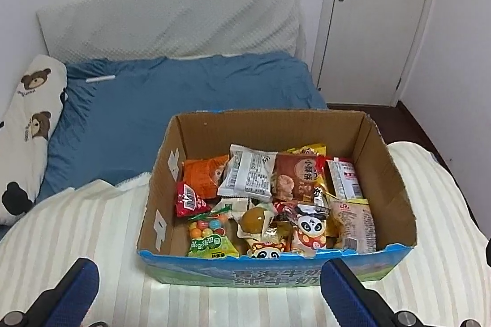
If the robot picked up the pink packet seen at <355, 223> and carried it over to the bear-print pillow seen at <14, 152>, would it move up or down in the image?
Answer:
Up
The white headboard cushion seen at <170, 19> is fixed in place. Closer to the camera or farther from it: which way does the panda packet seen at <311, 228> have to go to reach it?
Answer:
Farther
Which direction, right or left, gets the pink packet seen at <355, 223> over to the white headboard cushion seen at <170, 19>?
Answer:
Left
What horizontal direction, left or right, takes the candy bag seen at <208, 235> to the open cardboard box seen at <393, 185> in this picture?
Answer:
Right
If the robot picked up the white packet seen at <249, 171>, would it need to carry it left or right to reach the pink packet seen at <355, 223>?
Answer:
Right
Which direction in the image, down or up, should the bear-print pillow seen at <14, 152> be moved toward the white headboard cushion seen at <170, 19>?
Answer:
Up
